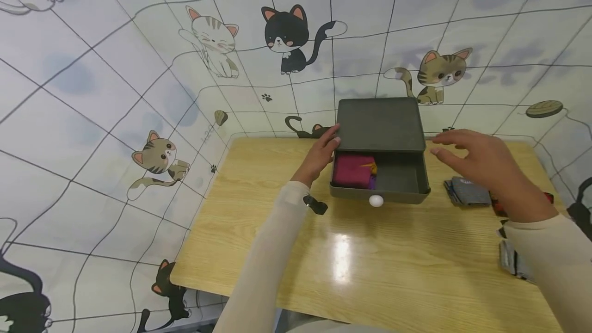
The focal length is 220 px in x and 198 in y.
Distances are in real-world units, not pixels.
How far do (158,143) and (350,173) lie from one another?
476 millimetres

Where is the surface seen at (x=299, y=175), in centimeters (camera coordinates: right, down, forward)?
(1.5, 2.1, 49.7)

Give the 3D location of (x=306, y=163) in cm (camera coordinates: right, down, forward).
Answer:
(3.1, -1.0, 50.6)

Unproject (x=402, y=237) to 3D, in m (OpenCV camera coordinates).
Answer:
(0.285, 0.202, 0.568)

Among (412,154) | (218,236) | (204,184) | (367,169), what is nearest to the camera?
(367,169)

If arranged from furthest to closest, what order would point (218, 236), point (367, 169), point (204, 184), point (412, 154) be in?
point (204, 184) → point (218, 236) → point (412, 154) → point (367, 169)

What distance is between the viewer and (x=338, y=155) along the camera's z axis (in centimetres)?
54.4

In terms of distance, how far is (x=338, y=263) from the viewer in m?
0.558

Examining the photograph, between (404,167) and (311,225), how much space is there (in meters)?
0.303

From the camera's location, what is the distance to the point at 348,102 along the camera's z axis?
1.971 ft

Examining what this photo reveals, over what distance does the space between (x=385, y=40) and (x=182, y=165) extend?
62.3cm

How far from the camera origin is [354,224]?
0.609 metres

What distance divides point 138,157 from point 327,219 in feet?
1.666

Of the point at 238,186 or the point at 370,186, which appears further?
the point at 238,186

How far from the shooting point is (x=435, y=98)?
2.042 feet

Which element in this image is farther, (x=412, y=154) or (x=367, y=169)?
(x=412, y=154)

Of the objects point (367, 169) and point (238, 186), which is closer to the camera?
point (367, 169)

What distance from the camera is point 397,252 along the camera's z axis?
0.545m

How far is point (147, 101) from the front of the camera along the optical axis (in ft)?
1.662

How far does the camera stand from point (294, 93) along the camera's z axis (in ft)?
2.125

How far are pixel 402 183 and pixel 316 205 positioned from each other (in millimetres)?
203

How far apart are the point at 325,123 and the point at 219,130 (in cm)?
37.3

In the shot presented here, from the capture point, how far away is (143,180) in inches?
20.16
